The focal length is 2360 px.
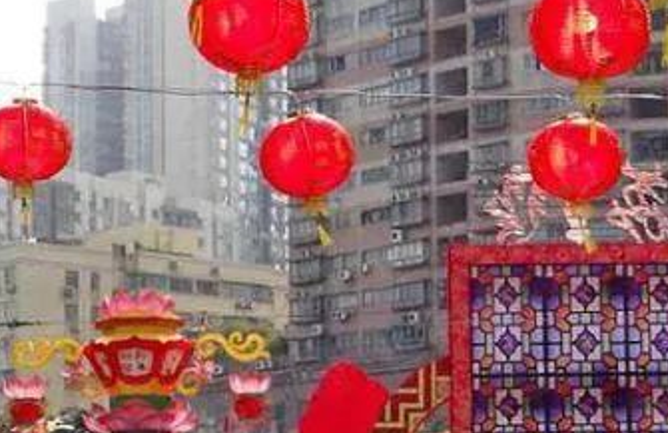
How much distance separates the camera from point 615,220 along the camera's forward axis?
1707cm

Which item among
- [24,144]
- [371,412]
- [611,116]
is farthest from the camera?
[611,116]

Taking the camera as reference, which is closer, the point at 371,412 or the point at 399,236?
the point at 371,412

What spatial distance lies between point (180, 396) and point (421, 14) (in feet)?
120

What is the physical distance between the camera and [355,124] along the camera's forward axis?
57.3 m

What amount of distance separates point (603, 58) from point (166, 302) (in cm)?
781

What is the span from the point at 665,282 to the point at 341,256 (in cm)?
4077

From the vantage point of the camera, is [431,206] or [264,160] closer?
[264,160]

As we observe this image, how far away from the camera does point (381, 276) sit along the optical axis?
2211 inches

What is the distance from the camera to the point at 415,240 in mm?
55320

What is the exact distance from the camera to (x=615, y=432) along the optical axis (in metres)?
16.4

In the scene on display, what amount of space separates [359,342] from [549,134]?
41.3 metres

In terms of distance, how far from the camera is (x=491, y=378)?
16.5 m

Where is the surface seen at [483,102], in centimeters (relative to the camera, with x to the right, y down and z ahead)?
(338, -257, 5339)

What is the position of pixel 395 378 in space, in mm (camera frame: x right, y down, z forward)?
(1459, 3817, 55811)

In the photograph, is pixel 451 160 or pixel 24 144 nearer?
pixel 24 144

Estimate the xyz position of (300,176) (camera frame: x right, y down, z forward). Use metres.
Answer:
(-0.21, -0.25, 14.69)

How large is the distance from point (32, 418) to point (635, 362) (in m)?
5.68

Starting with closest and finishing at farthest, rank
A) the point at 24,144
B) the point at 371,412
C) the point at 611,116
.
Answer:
1. the point at 24,144
2. the point at 371,412
3. the point at 611,116

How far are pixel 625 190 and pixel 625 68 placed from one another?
5.70 meters

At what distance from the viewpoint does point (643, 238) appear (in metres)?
19.1

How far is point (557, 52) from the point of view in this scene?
1218cm

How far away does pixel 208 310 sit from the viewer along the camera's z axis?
77.3 m
